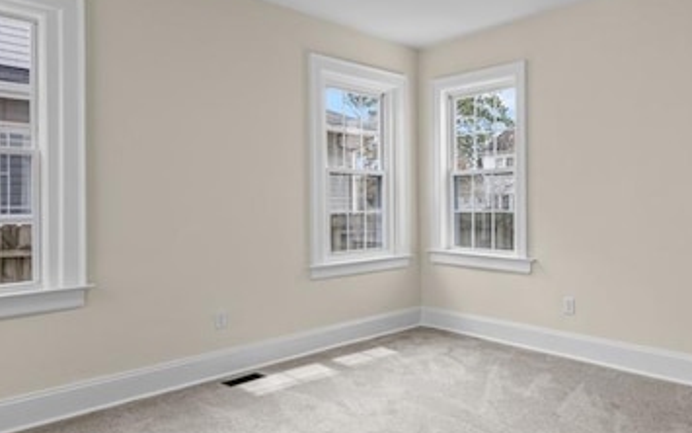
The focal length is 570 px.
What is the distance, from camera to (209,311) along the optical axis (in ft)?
12.6

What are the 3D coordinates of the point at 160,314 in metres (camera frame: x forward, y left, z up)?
(3.60, 1.16, -0.61)

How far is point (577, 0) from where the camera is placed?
405 cm

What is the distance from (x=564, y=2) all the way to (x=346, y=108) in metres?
1.90

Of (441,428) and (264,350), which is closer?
(441,428)

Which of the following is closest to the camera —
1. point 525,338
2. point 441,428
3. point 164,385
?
point 441,428

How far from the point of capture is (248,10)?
4005 mm

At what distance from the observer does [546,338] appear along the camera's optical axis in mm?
4371

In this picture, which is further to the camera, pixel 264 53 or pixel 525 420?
pixel 264 53

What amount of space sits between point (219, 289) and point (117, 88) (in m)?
1.45

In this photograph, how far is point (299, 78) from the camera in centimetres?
436

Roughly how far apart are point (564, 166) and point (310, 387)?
2.46 metres

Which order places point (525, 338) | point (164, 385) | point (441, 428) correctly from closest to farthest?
point (441, 428) → point (164, 385) → point (525, 338)

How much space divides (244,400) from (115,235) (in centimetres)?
125

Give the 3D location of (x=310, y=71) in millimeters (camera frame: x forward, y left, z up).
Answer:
(4416, 273, 1148)

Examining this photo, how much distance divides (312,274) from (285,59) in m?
1.66

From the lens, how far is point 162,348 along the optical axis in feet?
11.8

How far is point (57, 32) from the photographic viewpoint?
3.13 m

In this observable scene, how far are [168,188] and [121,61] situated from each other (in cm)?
81

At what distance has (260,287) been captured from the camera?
4.14 metres

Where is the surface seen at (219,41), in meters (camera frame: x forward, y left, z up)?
(3.84, 0.86, 1.20)

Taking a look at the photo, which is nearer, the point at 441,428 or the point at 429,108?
the point at 441,428

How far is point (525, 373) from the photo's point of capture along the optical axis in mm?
3851
